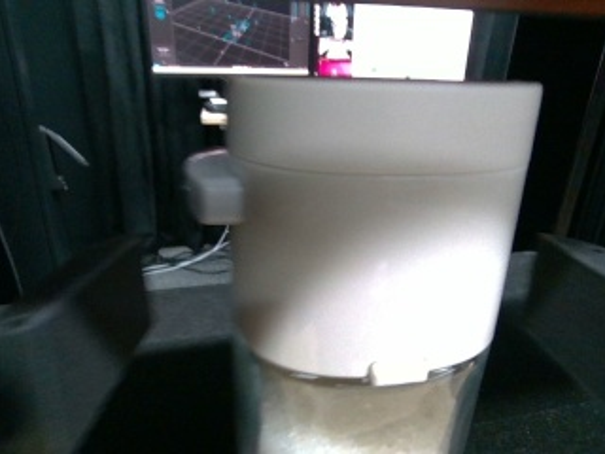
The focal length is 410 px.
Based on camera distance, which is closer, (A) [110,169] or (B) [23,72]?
(B) [23,72]

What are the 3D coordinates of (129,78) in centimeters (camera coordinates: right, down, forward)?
(-68.3, -58.5, 159.1)

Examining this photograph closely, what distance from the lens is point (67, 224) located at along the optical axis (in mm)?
1277

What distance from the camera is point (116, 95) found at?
62.38 inches

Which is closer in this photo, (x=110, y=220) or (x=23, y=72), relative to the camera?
(x=23, y=72)

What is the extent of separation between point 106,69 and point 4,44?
0.591 meters

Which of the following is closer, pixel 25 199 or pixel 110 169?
pixel 25 199

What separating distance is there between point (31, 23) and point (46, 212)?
22.41 inches

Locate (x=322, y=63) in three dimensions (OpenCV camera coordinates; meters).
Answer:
(0.070, -0.582, 1.454)

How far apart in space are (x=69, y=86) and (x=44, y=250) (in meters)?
0.629

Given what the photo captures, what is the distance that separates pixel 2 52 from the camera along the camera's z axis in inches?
38.27

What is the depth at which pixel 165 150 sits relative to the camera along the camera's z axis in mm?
1726

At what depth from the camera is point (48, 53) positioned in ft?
4.218

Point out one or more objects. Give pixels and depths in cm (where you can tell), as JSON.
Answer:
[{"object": "lit screen", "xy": [273, 34], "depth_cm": 143.7}, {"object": "canister", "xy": [377, 227]}]

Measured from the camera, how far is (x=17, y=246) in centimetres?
105.6

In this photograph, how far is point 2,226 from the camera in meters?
1.006

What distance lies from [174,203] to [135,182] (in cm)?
18.8

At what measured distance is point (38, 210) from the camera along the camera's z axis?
111.7cm
